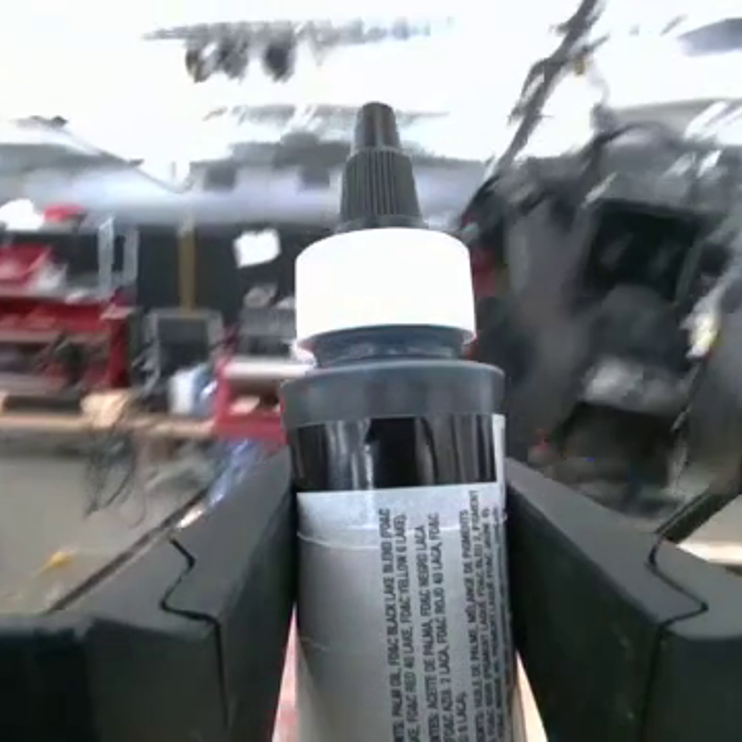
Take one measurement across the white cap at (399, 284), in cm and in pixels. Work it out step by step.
Real size ~ 2.5 cm
Opposite edges: (297, 289), (470, 282)
Size in the image = sqrt((470 - 297)**2 + (289 - 282)**2) = 173 px
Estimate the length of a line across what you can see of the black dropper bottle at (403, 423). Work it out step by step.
Real size ~ 3.1 cm
Opposite edges: (285, 429), (502, 419)
Size in the image = sqrt((502 - 285)**2 + (429 - 419)**2) = 217 px
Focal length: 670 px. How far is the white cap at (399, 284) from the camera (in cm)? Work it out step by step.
Distance from the camera = focal length * real size / size in the image = 670 * 2.5 / 173 = 9.7 cm
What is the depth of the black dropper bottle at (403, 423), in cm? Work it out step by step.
Distance from the camera = focal length * real size / size in the image = 670 * 3.1 / 217 = 9.6 cm
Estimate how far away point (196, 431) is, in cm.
201.2
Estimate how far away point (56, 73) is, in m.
4.181
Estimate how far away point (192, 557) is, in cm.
7.2
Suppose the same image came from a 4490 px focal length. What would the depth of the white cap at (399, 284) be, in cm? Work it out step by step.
Distance from the camera = focal length * real size / size in the image = 4490 * 2.5 / 173 = 64.9 cm
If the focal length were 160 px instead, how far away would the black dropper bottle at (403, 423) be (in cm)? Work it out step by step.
Distance from the camera = focal length * real size / size in the image = 160 * 3.1 / 217 = 2.3 cm
